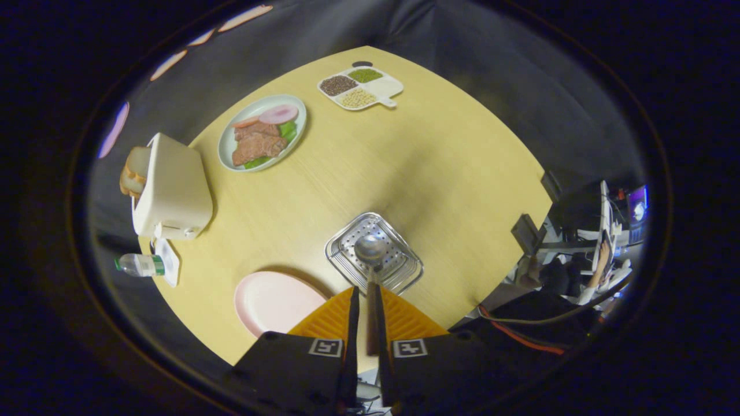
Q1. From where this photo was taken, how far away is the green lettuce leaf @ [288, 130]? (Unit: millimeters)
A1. The distance from the camera to the green lettuce leaf @ [288, 130] comes out to 284 millimeters.

